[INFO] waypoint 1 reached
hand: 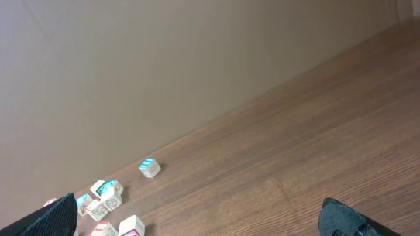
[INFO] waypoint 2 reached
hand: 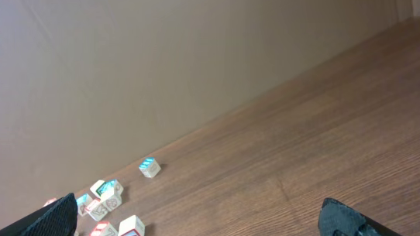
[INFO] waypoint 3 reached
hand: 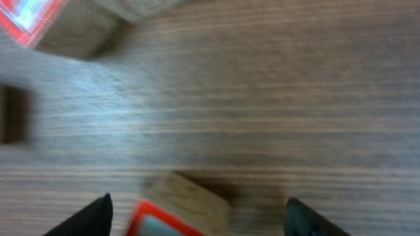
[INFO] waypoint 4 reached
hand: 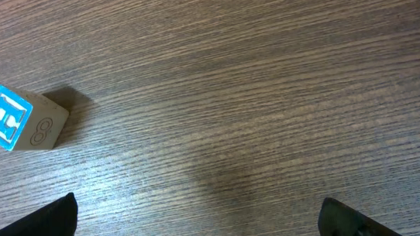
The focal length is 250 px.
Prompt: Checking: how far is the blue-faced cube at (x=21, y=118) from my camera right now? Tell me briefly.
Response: The blue-faced cube at (x=21, y=118) sits about 13.6 centimeters away.

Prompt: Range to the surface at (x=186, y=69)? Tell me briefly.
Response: I'd say 15.6 centimeters.

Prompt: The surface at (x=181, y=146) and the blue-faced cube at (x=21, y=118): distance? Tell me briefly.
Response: Around 9.2 centimeters.

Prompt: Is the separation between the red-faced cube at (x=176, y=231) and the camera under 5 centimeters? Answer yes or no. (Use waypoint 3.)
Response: No.

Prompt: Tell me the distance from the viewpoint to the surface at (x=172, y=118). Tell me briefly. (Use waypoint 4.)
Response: Roughly 15.4 centimeters.

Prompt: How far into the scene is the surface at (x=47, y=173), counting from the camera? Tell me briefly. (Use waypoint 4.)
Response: It's 16.3 centimeters away.

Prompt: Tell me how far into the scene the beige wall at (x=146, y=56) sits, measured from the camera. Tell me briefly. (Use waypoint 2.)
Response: Around 56.0 centimeters.

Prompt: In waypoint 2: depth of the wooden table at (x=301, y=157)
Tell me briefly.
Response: 37.8 centimeters.

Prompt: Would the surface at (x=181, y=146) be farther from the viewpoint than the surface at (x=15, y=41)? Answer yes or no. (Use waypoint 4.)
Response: No.

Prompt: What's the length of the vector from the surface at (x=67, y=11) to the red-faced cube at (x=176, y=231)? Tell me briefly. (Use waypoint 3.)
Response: It's about 7.8 centimeters.

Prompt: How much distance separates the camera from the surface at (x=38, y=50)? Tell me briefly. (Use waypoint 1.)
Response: The camera is 52.8 centimeters from the surface at (x=38, y=50).

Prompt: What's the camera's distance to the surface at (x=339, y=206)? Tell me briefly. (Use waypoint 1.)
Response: Looks like 8.5 centimeters.

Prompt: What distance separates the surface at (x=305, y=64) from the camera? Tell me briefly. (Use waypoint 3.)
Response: I'd estimate 9.5 centimeters.

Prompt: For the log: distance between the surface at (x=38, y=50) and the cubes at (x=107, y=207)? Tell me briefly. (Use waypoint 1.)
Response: Somewhere around 37.3 centimeters.

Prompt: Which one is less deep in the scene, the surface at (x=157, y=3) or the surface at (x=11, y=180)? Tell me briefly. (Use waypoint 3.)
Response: The closer one is the surface at (x=157, y=3).

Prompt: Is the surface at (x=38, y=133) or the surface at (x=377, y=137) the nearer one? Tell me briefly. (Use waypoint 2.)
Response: The surface at (x=377, y=137), I think.

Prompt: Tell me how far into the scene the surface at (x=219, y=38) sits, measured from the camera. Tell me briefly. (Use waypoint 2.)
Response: Somewhere near 56.6 centimeters.

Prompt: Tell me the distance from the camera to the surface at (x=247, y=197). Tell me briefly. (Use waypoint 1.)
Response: Looks like 35.9 centimeters.

